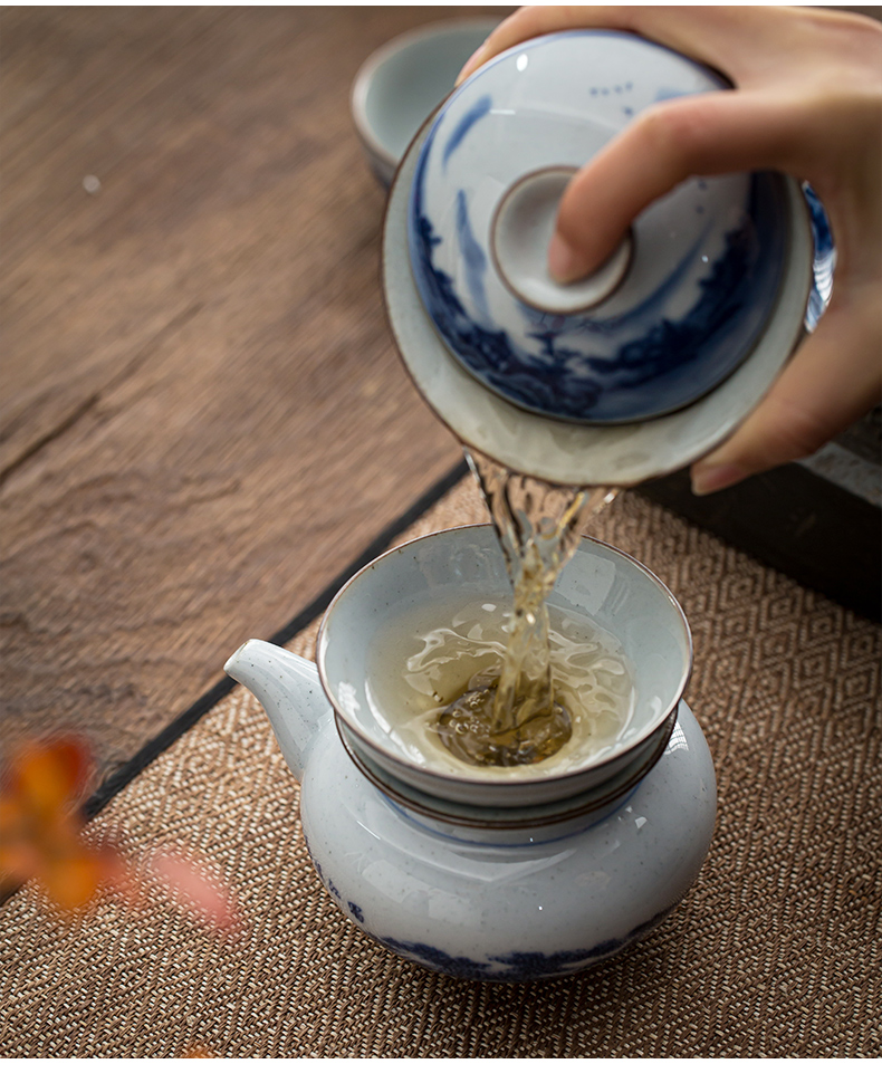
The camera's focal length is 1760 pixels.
Q1. What is the distance between the camera and the white teapot @ (490, 824) (inches)? Digits only.
A1. 15

Q2. please estimate depth for the spot at (853, 87)
In inches, please. Digits only.
A2. 13

Q3. Depth reading at the spot at (270, 680) (inches)? Digits only.
A3. 17

Q4. What's the range from the camera to the spot at (760, 768) (inches)? Digits only.
A4. 19

Q5. Distance from the spot at (643, 835) to the spot at (760, 768) (inches)? Digits only.
A5. 4

Q6. Please determine how far apart the spot at (270, 680) and the white teapot @ (490, 824) are. In inches, please. Digits only.
A6. 3

